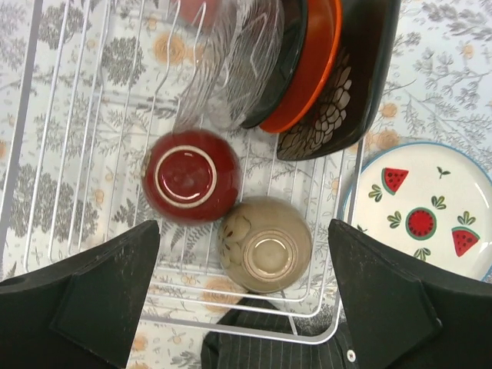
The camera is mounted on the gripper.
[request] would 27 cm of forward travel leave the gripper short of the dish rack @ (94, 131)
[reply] no
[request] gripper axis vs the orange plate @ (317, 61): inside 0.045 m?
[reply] no
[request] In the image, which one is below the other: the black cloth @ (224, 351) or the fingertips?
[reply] In the image, the black cloth @ (224, 351) is below the fingertips.
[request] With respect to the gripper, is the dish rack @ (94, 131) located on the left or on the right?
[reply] It's left for the dish rack @ (94, 131).
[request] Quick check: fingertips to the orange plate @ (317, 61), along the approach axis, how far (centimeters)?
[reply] 16.3 cm from the fingertips.
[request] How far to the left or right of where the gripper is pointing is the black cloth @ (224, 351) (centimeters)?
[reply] Roughly 2.2 cm left for the black cloth @ (224, 351).
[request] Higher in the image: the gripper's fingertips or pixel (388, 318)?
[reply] The gripper's fingertips are higher in the image.
